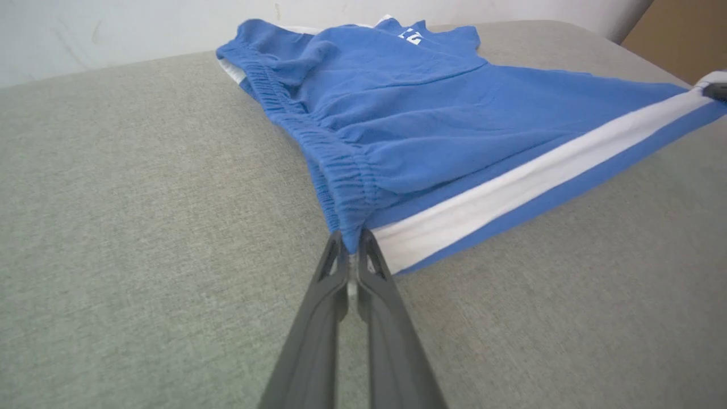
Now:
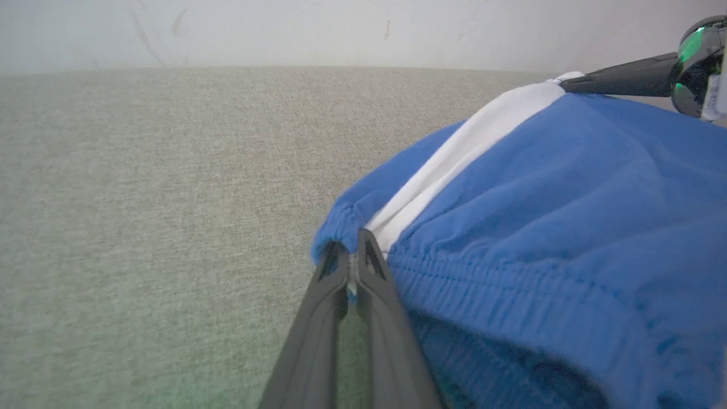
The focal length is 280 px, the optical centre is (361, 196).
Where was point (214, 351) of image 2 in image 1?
[137, 204]
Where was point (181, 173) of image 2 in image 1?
[110, 129]
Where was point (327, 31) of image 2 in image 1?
[228, 23]
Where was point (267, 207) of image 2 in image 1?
[168, 137]
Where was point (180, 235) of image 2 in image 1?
[113, 160]
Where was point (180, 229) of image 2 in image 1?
[113, 157]
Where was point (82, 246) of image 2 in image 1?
[51, 176]
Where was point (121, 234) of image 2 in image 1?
[75, 166]
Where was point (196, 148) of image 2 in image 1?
[118, 114]
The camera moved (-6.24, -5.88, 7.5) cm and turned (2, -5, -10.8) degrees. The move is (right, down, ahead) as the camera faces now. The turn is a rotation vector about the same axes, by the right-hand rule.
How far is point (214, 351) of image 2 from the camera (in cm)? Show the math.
In image 1: (137, 204)
Lens distortion: small
Without the rotation = (137, 204) rotated by (-2, 5, 10.8) degrees = (176, 176)
Parallax in y = 176 - 351 = -175 px
Pixels from centre = 176 - 196 = -20 px
Depth = (focal length * move down - pixels from centre * move ahead) / parallax = (280 * (-5.88) - (-20) * 7.5) / (-175) = (-1646.4 - (-150)) / (-175) = -1496.4 / (-175) = 8.6 cm
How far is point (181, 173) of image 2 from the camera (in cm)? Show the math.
In image 1: (110, 129)
Lens distortion: too large to triangulate
Depth by eye: about 12.7 cm
